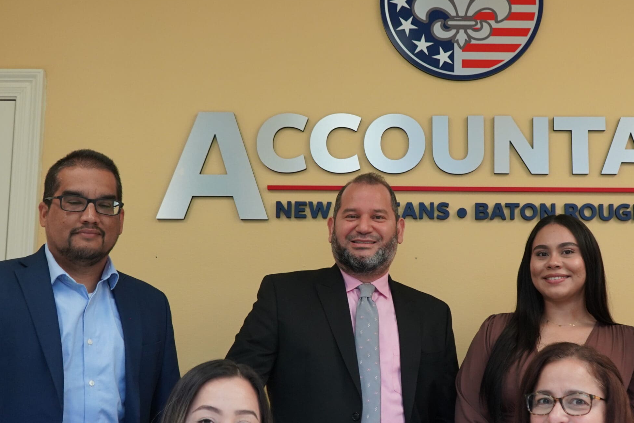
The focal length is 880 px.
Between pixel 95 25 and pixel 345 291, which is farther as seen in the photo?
pixel 95 25

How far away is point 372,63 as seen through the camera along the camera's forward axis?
3.52 metres

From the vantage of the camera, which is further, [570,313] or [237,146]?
[237,146]

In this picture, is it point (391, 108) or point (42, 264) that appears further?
point (391, 108)

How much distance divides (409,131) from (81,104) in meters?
1.31

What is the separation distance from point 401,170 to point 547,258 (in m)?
0.92

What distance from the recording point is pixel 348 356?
2.60 m

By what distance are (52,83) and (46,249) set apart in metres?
1.33

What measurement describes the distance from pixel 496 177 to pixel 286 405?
1308 mm

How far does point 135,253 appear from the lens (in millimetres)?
3462

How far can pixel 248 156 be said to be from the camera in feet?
11.4

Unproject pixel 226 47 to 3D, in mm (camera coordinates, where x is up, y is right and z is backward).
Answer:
(653, -357, -3596)

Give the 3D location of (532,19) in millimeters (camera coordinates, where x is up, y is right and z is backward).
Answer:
(765, 861, -3490)

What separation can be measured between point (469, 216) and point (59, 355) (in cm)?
166

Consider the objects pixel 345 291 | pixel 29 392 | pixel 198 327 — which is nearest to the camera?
pixel 29 392

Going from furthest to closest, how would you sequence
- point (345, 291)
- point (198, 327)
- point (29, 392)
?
point (198, 327) > point (345, 291) > point (29, 392)

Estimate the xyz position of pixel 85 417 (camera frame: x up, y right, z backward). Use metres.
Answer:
(-0.54, -0.61, -2.35)

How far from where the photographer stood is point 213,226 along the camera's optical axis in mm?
3448

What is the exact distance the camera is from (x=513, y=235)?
3.34 metres

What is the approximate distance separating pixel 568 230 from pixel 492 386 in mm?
526

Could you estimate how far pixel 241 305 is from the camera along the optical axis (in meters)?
3.39

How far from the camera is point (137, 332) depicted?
2508mm

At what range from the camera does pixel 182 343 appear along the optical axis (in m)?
3.39
